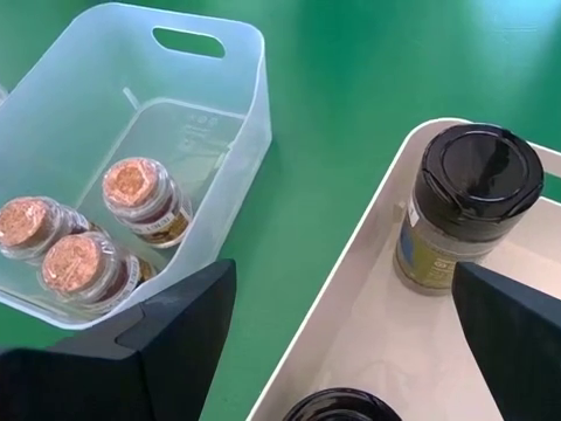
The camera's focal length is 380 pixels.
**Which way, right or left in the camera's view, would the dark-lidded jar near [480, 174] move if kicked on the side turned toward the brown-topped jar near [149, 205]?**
right

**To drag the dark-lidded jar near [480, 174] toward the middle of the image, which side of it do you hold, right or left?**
left

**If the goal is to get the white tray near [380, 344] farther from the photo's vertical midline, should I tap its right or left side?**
left

